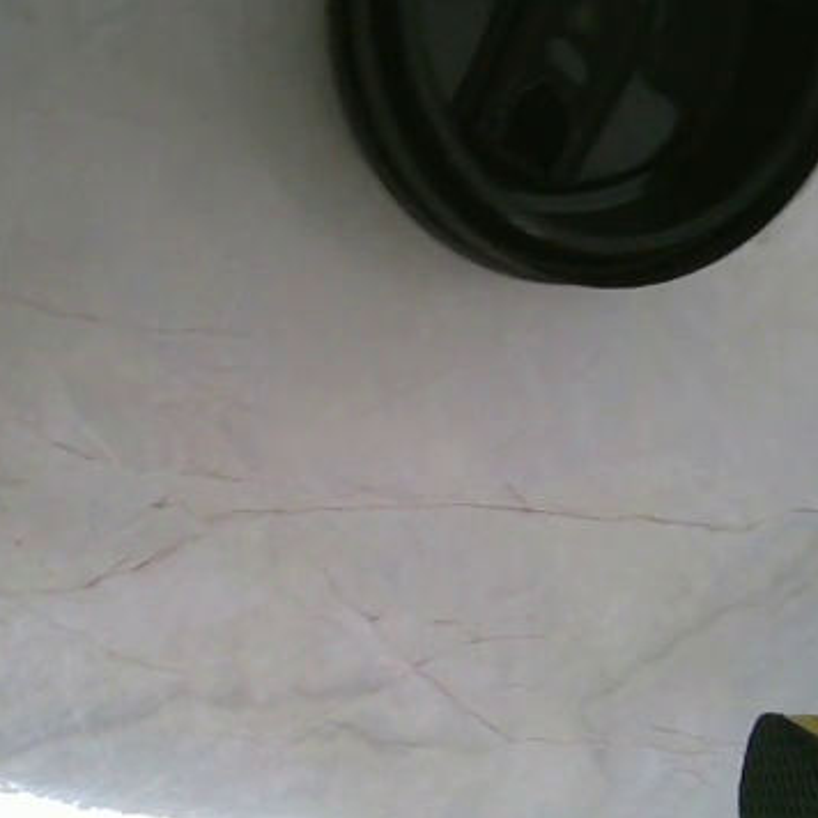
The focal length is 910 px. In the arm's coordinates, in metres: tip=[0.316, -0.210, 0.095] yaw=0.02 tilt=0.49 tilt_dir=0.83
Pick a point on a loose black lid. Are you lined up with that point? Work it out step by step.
Loose black lid: at (607, 65)
Going straight down, the gripper lands at: (152, 573)
Gap right in the image ≈ 0.077 m
Gap up in the image ≈ 0.090 m
Image right, in the arm's axes = (cos(yaw), sin(yaw)) = (cos(0.02), sin(0.02)) = (1.000, 0.020)
Image up, in the arm's axes = (-sin(yaw), cos(yaw)) = (-0.020, 1.000)
Move = gap right * image right + gap up * image up = 0.077 * (1.000, 0.020) + 0.090 * (-0.020, 1.000) = (0.075, 0.092) m
Goal = tip + move = (0.316, -0.210) + (0.075, 0.092) = (0.391, -0.118) m
Distance to move = sqrt(0.075^2 + 0.092^2) = 0.119 m
Lined up (within 0.02 m)? 0.119 >= 0.02, so no
